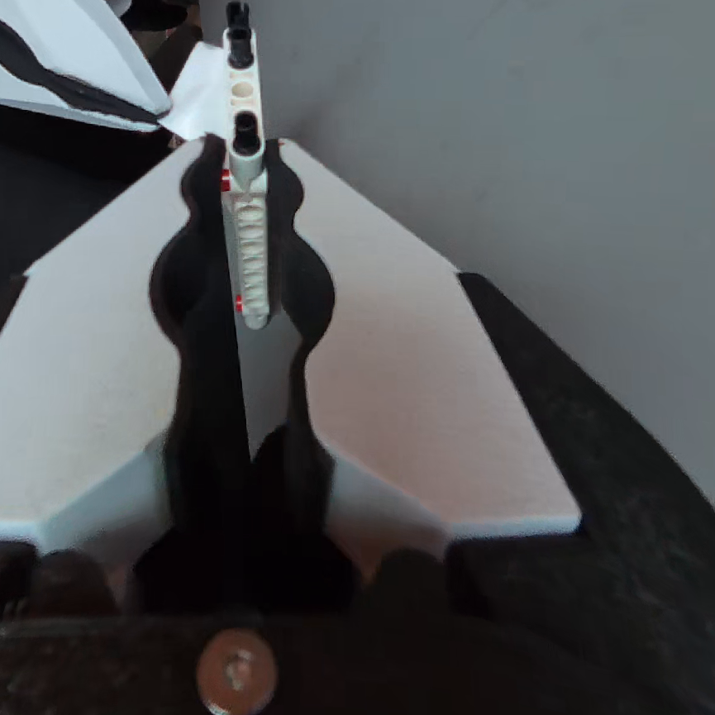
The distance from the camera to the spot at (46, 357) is 8 cm.
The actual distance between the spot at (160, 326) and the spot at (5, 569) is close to 3 cm.
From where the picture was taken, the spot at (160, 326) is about 8 cm away.
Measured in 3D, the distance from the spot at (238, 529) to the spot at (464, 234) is 14 cm.
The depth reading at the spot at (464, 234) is 15 cm.
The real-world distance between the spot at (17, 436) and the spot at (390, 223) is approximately 6 cm.
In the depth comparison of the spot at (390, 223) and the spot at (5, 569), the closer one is the spot at (5, 569).
